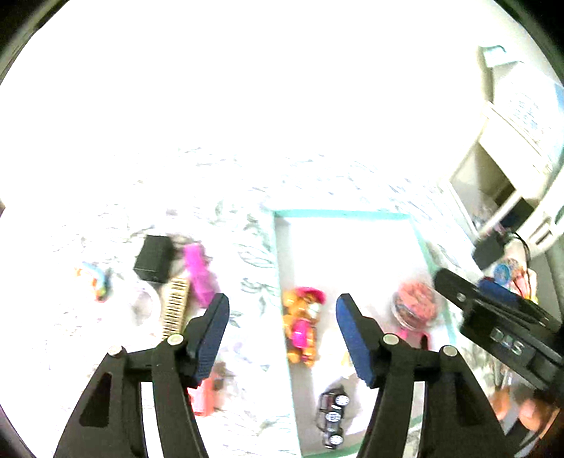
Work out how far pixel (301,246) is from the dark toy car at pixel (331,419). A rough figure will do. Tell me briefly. Approximately 206 millimeters.
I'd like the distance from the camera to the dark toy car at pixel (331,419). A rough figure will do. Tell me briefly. Maybe 144 millimeters.
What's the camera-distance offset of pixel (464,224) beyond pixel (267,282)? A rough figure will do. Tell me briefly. 147 millimeters, approximately.
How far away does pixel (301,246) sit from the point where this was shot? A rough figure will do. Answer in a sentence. It's 276 millimeters away.
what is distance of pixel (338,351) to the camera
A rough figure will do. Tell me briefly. Looks like 209 millimeters.
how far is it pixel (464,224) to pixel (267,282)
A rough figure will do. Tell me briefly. Best guess: 502 millimeters.
